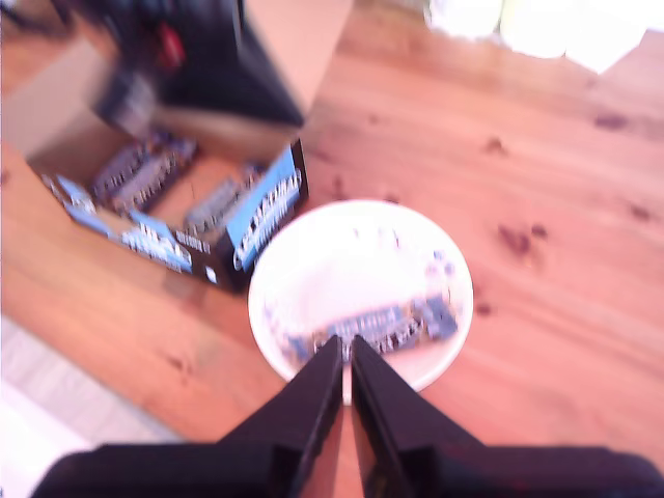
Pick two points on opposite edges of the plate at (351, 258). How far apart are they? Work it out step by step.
True span: about 19.4 cm
Edges: (250, 284), (473, 301)
Apparent span = sqrt((473 - 250)^2 + (301 - 284)^2) = 224 px
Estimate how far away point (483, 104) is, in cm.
58.7
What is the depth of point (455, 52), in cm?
65.4
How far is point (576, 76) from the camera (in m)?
0.605
